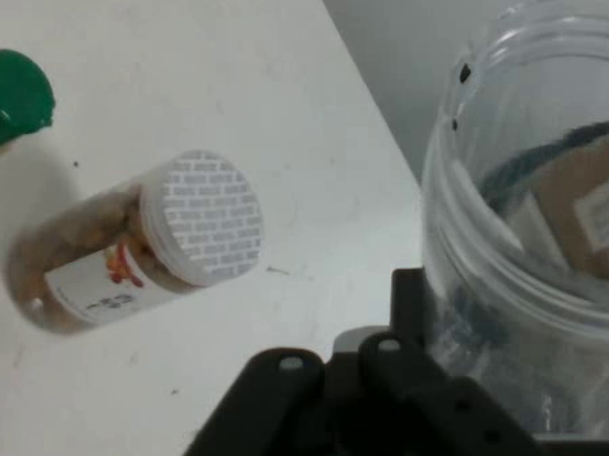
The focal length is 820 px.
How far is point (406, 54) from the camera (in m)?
1.101
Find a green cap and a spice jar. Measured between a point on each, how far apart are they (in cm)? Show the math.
Green cap: at (10, 94), depth ≈ 33.5 cm
Spice jar: at (141, 248), depth ≈ 37.3 cm
Difference in the image plane ≈ 7.6 cm
Depth difference = 37.3 − 33.5 = 3.8 cm
Straight-line distance = √(difference in the image plane² + depth difference²) = √(7.6² + 3.8²) = 8.5 cm
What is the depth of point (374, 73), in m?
1.132
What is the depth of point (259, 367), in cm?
13.7
